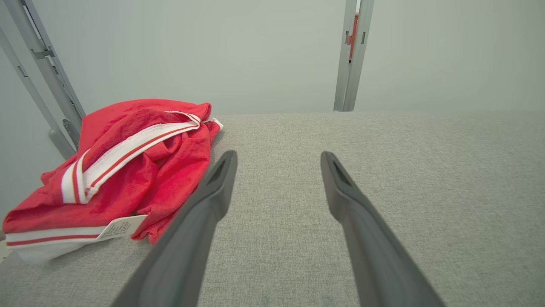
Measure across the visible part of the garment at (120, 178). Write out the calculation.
Real size ≈ 23.6 cm
Edge pixels: (61, 254), (181, 102)
Size in pixels = √((181 − 61)² + (254 − 102)²) = 194 px
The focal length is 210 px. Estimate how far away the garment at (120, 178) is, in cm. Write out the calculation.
Depth = focal length × real size ÷ size in pixels = 210 × 23.6 ÷ 194 = 25.5 cm
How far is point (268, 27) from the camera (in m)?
0.63
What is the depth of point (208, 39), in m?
0.66
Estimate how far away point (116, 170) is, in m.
0.21
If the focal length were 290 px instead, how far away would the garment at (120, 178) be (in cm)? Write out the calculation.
Depth = focal length × real size ÷ size in pixels = 290 × 23.6 ÷ 194 = 35.3 cm
